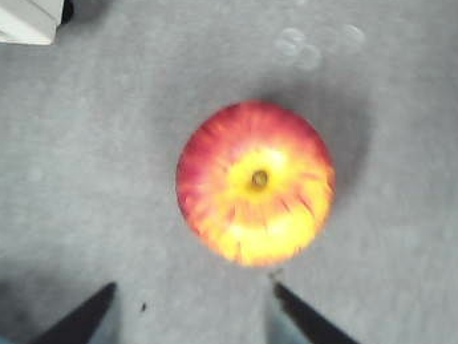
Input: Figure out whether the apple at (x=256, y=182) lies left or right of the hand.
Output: right
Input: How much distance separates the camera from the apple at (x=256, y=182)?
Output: 260 mm
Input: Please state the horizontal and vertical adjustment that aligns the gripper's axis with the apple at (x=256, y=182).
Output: 26 mm right, then 22 mm down
